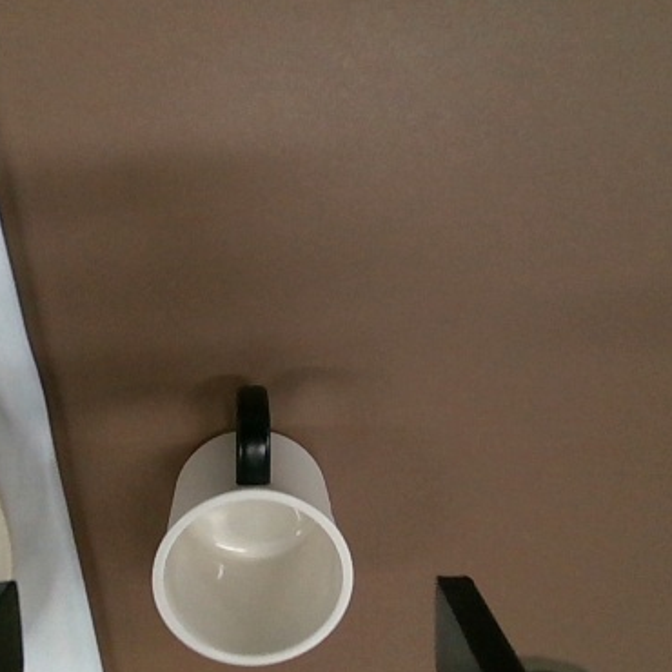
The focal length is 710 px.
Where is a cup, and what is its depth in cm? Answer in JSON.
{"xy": [253, 563], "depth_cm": 41.8}
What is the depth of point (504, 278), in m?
0.38
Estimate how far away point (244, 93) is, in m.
0.35
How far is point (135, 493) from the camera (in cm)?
40.7
